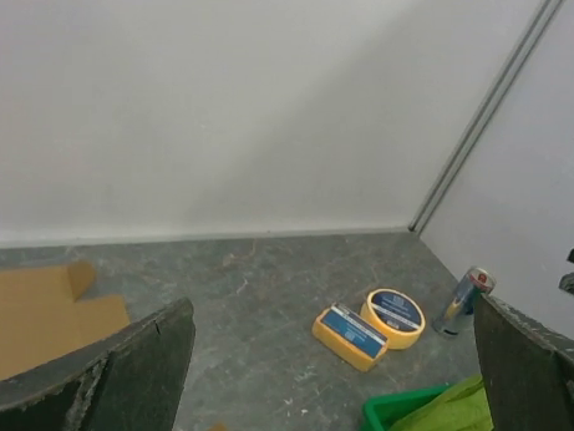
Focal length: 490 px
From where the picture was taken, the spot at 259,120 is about 0.79 metres away.
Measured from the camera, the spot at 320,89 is 0.81 metres away.
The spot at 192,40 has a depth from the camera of 0.67 metres.
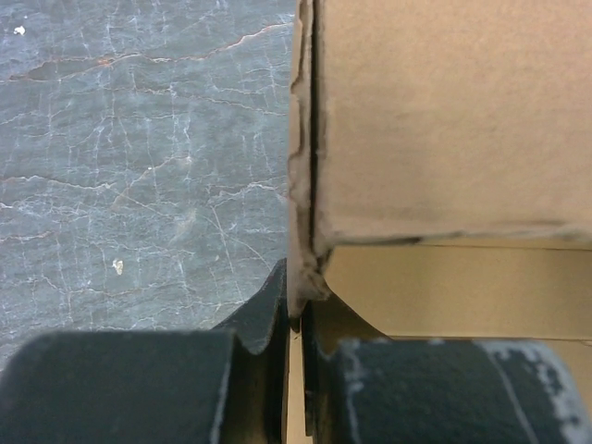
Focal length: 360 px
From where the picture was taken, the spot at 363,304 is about 0.23 metres away.
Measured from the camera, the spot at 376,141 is 0.08 metres away.
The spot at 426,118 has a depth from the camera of 0.08 metres.
